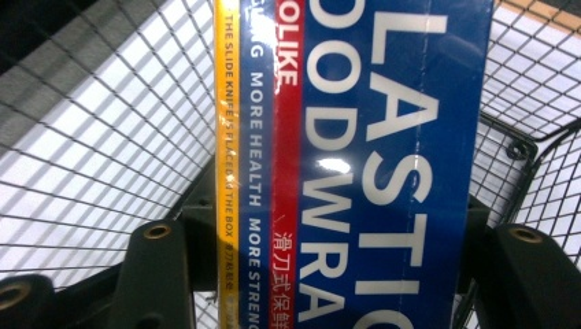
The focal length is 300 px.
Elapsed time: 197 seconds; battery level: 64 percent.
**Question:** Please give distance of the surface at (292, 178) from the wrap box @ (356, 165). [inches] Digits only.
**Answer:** 0.5

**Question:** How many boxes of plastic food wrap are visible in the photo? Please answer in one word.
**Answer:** One

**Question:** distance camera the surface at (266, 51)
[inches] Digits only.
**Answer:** 1.9

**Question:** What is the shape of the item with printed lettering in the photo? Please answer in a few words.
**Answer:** A long rectangular box

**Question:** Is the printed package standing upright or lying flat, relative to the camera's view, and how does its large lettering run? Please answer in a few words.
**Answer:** Upright in view, lettering running sideways

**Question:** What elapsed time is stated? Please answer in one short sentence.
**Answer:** The stated elapsed time is 197 seconds.

